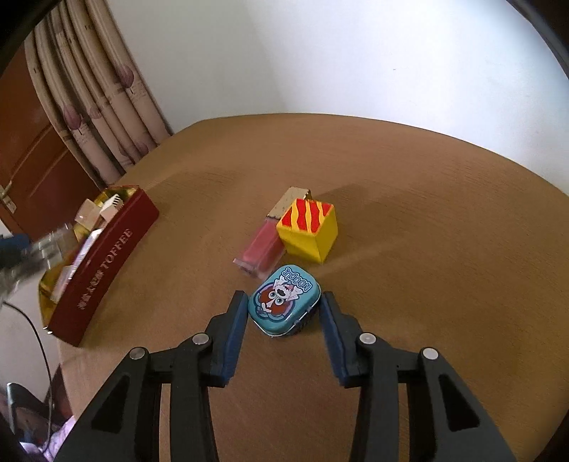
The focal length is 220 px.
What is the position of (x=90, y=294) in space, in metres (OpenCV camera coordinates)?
(-0.228, 0.069, 0.192)

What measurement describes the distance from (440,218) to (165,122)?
1.04 m

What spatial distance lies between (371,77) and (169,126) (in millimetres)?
863

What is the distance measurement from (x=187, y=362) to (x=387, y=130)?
1.052 feet

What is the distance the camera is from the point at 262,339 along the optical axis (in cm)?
13.3

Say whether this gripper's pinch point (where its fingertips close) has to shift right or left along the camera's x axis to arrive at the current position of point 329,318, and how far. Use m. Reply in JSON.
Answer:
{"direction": "right", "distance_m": 0.023}

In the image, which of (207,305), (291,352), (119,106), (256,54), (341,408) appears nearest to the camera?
(341,408)

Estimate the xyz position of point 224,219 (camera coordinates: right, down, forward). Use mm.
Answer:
(-53, -20, 219)

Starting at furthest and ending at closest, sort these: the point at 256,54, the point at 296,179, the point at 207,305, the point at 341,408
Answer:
the point at 256,54 → the point at 296,179 → the point at 207,305 → the point at 341,408

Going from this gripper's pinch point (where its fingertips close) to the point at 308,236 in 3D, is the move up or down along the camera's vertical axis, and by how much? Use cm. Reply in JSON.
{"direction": "up", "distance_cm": 3.8}

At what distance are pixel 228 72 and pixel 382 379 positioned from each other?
0.60m

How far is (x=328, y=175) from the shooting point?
21.6 cm

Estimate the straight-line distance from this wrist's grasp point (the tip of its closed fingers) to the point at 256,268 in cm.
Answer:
2.9

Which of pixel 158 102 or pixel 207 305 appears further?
pixel 158 102

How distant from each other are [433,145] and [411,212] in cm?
13.6

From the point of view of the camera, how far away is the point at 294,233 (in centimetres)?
14.2

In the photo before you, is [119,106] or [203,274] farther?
[119,106]

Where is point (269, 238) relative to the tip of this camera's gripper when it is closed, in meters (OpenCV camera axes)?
(-0.006, -0.036, 0.028)

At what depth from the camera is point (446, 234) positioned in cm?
13.5

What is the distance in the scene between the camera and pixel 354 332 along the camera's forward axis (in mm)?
81

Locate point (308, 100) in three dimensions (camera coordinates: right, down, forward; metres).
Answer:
(0.064, -0.277, 0.376)

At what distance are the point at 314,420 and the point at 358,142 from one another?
0.28 meters

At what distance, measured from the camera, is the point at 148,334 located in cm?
15.7

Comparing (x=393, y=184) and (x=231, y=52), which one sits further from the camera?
(x=231, y=52)

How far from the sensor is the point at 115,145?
0.70 meters

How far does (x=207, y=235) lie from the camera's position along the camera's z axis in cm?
21.0

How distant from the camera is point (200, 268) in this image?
187 mm
